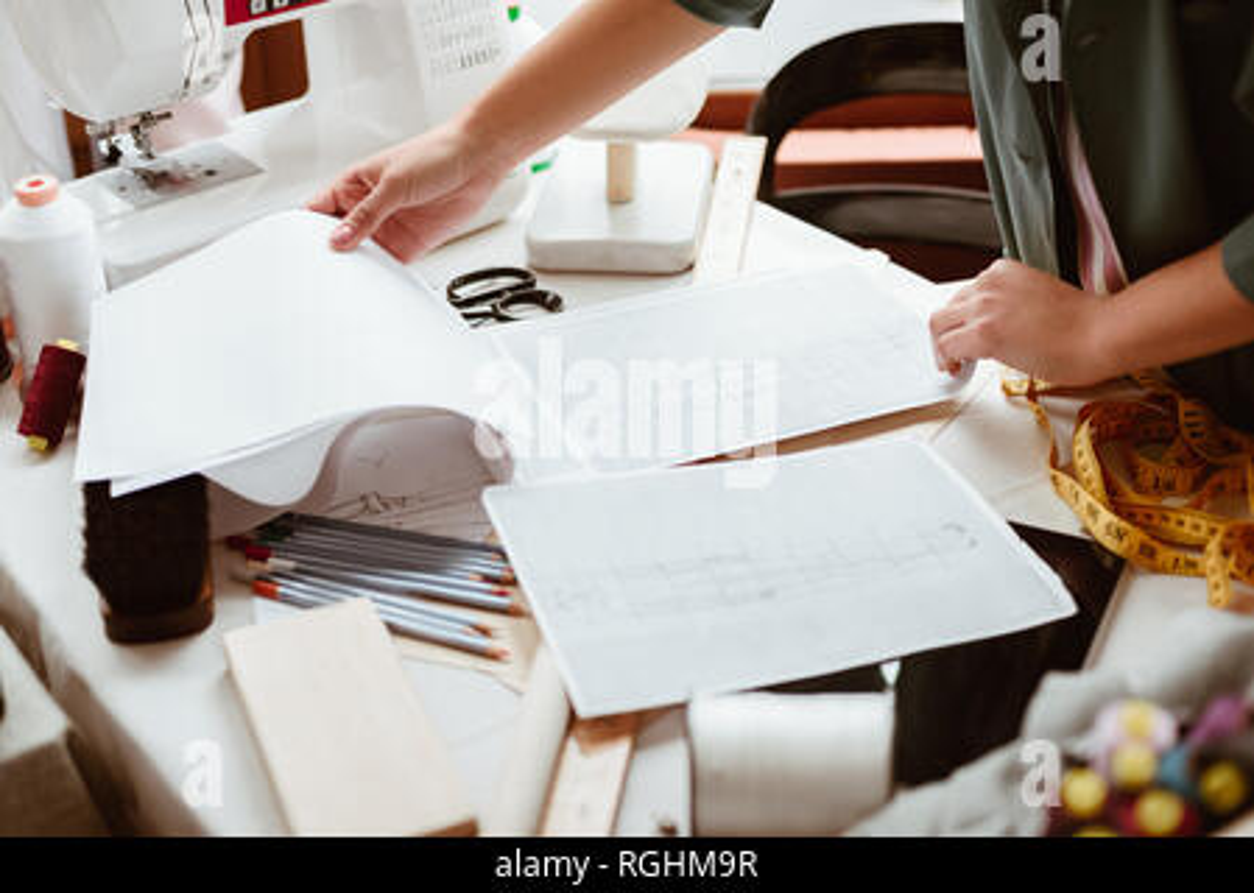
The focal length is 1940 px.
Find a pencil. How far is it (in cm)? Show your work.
Pixel: (392, 584)
Edge pixels: (249, 562), (520, 606)
Apparent size = √((520 - 249)² + (606 - 562)²) = 275 px
Actual size ≈ 16.3 cm
Depth = focal length × actual size / apparent size = 1940 × 16.3 / 275 = 115.0 cm
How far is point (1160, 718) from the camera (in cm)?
96.5
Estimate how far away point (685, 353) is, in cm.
135.5
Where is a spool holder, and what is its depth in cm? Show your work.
Pixel: (621, 207)
Edge pixels: (526, 235), (710, 185)
Apparent size = √((710 - 526)² + (235 - 185)²) = 191 px
Actual size ≈ 15.1 cm
Depth = focal length × actual size / apparent size = 1940 × 15.1 / 191 = 153.4 cm
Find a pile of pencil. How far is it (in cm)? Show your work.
Pixel: (384, 576)
Edge pixels: (227, 542), (520, 606)
Apparent size = √((520 - 227)² + (606 - 542)²) = 300 px
Actual size ≈ 17.9 cm
Depth = focal length × actual size / apparent size = 1940 × 17.9 / 300 = 115.8 cm
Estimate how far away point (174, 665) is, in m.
1.10
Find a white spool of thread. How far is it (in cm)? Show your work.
Pixel: (788, 763)
Edge pixels: (694, 774), (892, 749)
Apparent size = √((892 - 694)² + (774 - 749)²) = 200 px
Actual size ≈ 10.2 cm
Depth = focal length × actual size / apparent size = 1940 × 10.2 / 200 = 98.9 cm
